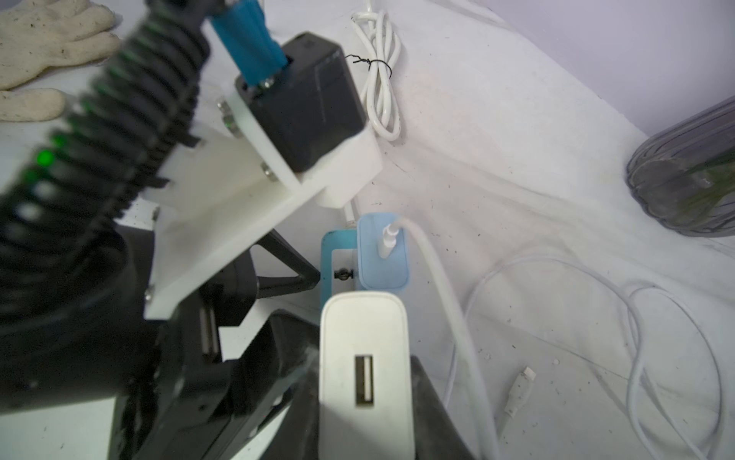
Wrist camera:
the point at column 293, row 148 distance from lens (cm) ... 8
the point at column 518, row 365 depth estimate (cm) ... 19
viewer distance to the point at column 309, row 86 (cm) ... 7
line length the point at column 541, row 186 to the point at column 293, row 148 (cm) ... 27
